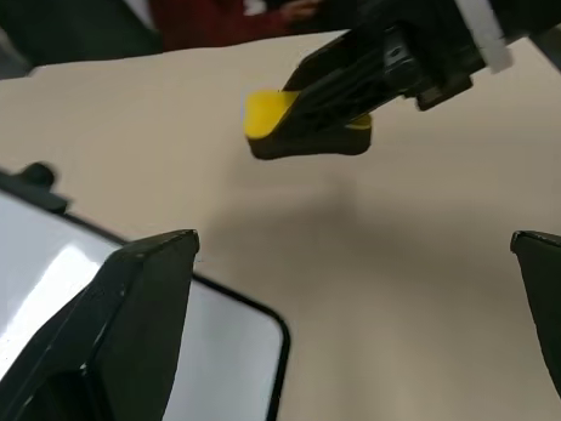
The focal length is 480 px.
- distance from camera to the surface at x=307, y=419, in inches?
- Around 8.2 in
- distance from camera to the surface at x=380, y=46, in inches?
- Around 8.3 in
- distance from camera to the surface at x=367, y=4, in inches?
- Around 8.7 in
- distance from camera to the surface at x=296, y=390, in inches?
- Around 8.7 in
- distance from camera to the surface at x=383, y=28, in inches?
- Around 8.3 in
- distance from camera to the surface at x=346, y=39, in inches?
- Around 9.2 in
